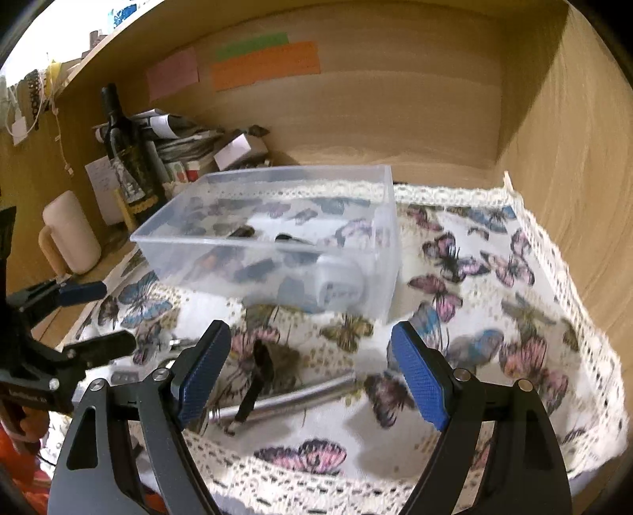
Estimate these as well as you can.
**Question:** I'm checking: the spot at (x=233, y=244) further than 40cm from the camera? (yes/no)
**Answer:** no

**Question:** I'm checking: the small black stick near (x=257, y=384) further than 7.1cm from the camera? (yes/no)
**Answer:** yes

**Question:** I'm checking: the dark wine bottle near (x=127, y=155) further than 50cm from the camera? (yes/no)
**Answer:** no

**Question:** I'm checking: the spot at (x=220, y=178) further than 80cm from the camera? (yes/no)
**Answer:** no

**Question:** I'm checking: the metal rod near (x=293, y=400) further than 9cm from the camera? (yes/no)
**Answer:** yes

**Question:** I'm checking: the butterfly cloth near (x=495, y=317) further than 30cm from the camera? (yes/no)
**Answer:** no

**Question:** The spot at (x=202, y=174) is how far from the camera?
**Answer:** approximately 37.1cm

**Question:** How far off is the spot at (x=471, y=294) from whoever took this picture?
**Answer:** approximately 19.4cm

